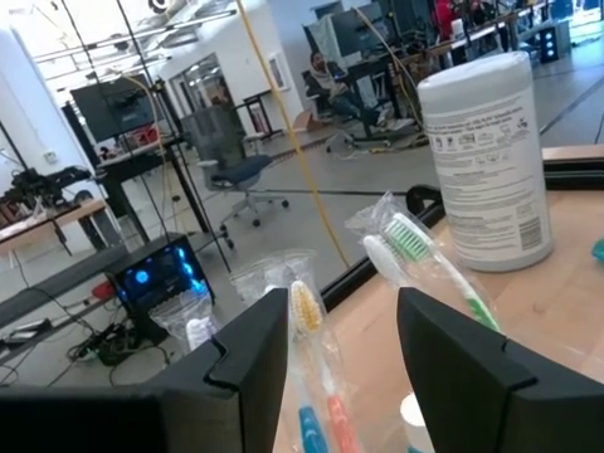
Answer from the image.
Weighing the spot at pixel x=393, y=29 against the spot at pixel x=527, y=122 for camera distance, the nearer is the spot at pixel x=527, y=122.
Along the camera's viewing axis, the spot at pixel x=429, y=204 is 0.64 m out.
Relative to the camera, the spot at pixel x=526, y=42 sits at a depth of 4.75 m.
The camera sees the spot at pixel x=477, y=33 at a depth of 4.38 m.
In camera coordinates, the spot at pixel x=131, y=318 has a depth of 2.29 m.
The range from the camera to the spot at pixel x=502, y=101 is 0.37 m.
The Euclidean distance from the spot at pixel x=393, y=29 to the spot at pixel x=527, y=122 measures 4.58 m.
